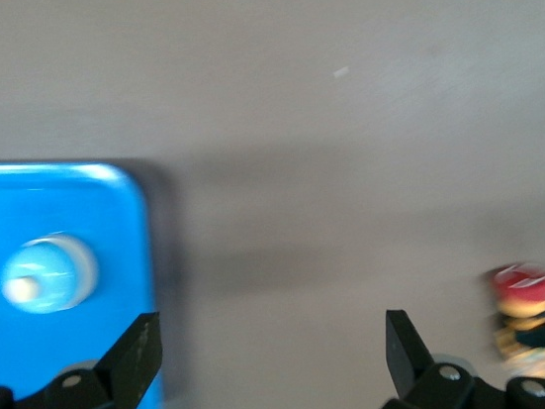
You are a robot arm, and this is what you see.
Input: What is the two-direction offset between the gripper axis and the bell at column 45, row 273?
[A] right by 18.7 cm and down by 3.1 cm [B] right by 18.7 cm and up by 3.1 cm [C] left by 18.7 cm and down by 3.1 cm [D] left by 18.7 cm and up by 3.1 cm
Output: C
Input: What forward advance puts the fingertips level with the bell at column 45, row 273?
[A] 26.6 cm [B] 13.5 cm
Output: B
